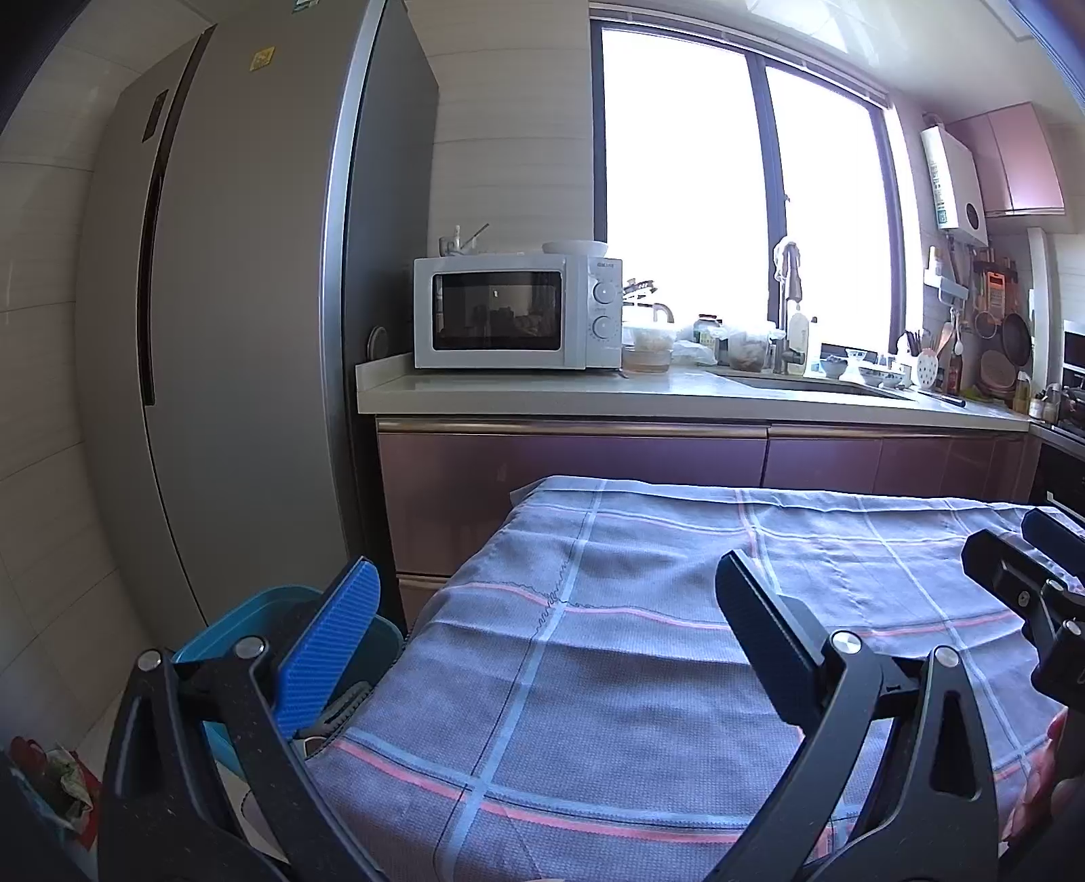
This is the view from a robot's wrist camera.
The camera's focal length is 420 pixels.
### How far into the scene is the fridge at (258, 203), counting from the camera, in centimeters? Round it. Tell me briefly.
About 50 cm.

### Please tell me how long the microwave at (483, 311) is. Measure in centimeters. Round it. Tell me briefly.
45 cm or so.

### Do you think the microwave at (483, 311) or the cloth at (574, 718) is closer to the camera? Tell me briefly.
the cloth

